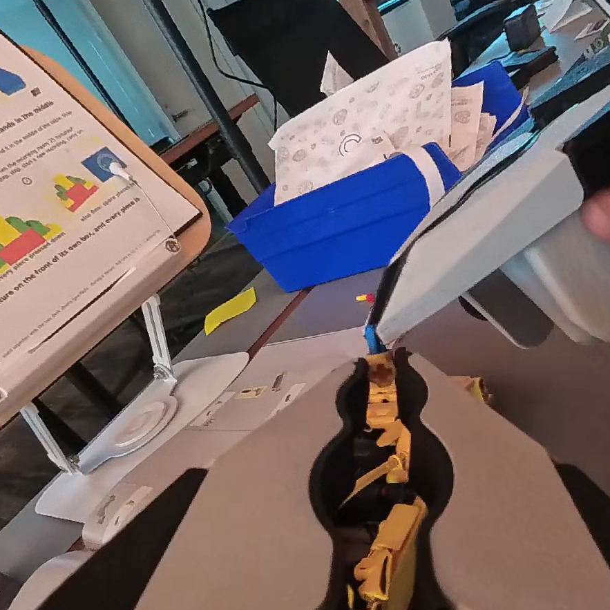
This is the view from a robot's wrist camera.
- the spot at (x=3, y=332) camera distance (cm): 45
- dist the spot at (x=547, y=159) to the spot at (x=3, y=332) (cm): 42
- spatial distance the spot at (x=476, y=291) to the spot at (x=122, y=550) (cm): 13
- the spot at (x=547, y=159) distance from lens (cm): 14
